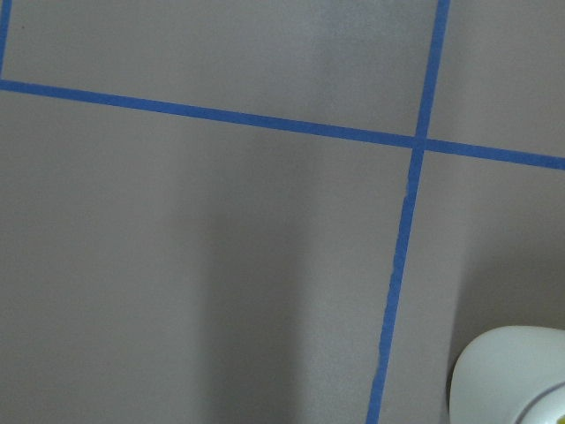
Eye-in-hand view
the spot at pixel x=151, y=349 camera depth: 38 cm.
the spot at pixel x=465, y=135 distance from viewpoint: 34 cm.
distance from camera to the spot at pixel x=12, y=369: 39 cm.
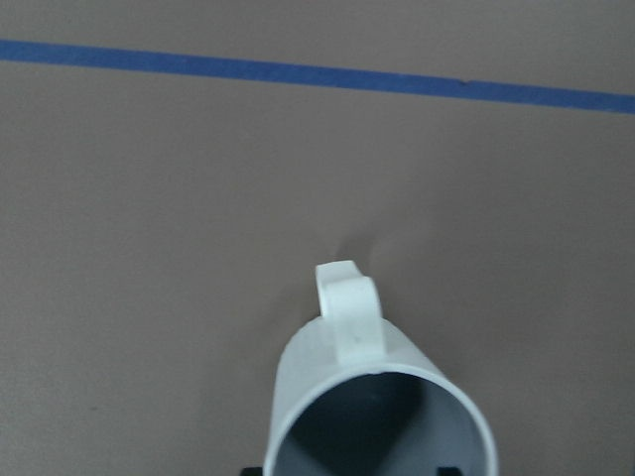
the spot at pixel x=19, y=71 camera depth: 23 cm.
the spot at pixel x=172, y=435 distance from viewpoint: 25 cm.
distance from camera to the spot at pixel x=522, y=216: 25 cm.
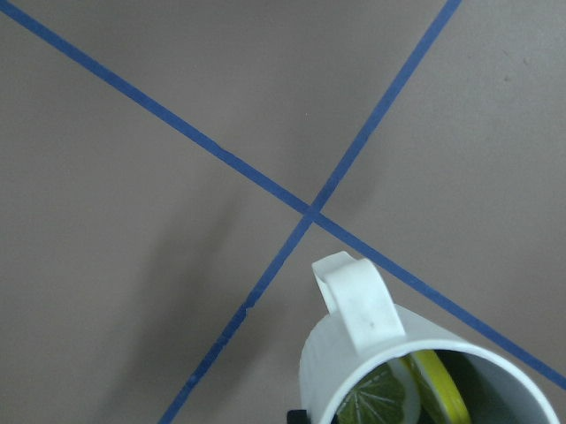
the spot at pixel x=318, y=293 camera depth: 37 cm.
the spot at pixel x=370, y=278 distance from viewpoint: 17 cm.
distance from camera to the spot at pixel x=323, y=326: 20 cm.
